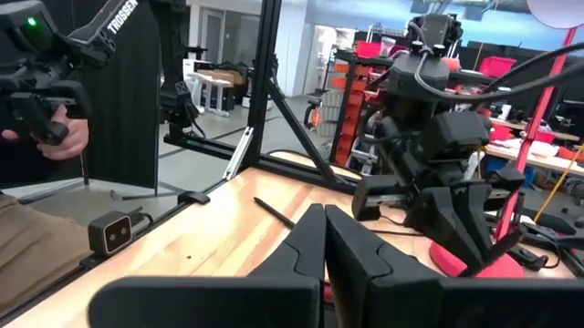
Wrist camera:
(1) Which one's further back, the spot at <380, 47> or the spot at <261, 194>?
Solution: The spot at <380, 47>.
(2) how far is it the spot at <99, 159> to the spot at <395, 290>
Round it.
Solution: 2.5 metres.
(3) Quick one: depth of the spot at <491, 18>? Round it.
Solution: 3.6 metres.
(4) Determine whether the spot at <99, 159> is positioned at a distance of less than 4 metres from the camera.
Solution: Yep.
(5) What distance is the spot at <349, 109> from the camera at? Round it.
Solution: 2.4 metres.
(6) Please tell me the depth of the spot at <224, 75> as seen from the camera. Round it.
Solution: 4.6 metres.
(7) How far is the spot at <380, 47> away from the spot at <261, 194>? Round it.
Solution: 1.9 metres.
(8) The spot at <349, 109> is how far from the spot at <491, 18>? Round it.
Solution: 2.7 metres.
